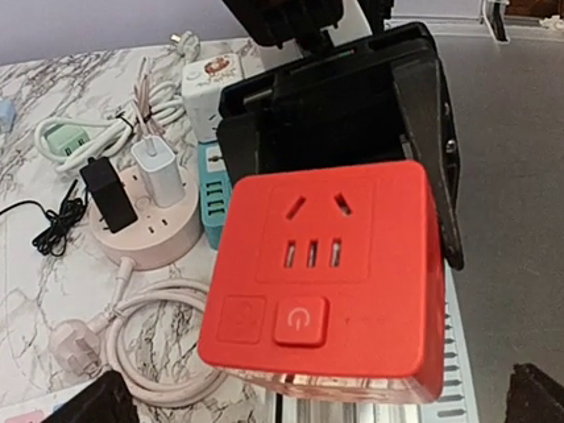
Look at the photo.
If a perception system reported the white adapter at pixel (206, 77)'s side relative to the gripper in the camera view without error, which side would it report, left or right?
left
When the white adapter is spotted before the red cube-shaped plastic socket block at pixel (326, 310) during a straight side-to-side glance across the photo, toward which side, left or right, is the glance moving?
right
